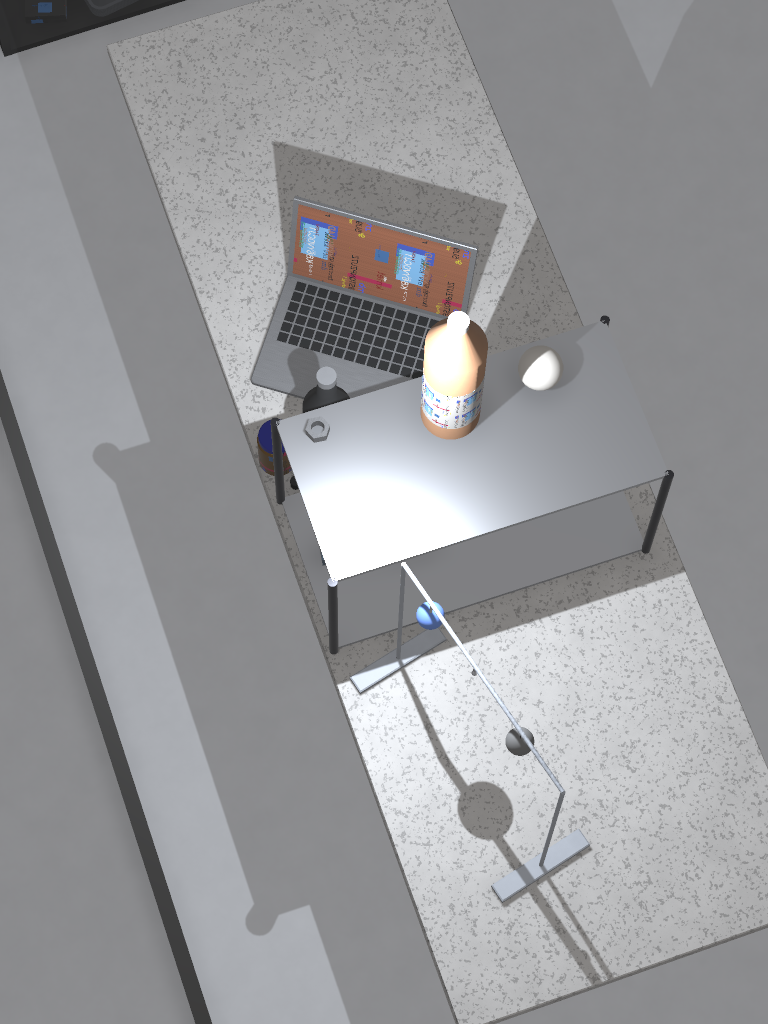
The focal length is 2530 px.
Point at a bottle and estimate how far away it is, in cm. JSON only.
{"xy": [453, 376], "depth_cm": 349.9}
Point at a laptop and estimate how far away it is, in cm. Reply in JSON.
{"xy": [359, 301], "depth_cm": 412.3}
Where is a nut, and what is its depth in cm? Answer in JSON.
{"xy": [317, 422], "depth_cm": 370.3}
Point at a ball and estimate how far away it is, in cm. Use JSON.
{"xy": [518, 742], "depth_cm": 344.9}
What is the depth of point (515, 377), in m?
3.75
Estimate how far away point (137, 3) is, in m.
5.25
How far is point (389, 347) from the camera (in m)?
4.09
